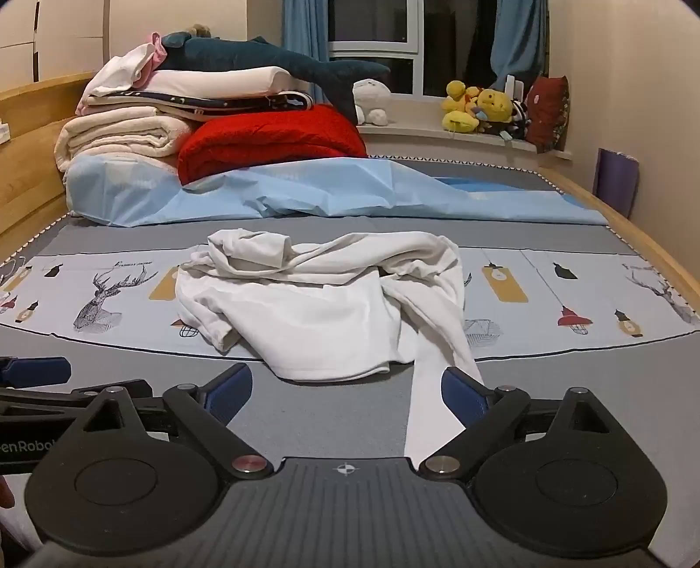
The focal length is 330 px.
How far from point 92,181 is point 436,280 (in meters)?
1.059

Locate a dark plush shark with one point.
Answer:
(271, 57)

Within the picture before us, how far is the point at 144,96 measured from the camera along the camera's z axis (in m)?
0.790

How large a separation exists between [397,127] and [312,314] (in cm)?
111.3

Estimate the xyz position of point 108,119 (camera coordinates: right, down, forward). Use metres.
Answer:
(-0.832, -0.605, 0.788)

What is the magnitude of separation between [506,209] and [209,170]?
0.872 metres

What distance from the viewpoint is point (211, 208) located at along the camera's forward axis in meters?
0.845

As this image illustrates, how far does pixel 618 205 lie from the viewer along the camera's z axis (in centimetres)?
98.6

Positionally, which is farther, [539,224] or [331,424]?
[539,224]

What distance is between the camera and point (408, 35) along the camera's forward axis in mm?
1638

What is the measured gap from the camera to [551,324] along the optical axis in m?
0.450

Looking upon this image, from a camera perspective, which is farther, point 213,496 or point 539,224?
point 539,224

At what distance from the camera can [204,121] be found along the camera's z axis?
35.36 inches

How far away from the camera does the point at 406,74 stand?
1.822 metres

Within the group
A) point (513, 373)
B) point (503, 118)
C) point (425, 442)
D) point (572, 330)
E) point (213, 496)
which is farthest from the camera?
point (503, 118)

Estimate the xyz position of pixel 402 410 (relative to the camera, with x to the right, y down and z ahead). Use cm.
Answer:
(6.1, 13.1, 34.6)

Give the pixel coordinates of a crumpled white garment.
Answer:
(315, 301)

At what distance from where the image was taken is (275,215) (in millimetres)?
825

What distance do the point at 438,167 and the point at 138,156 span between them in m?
1.112
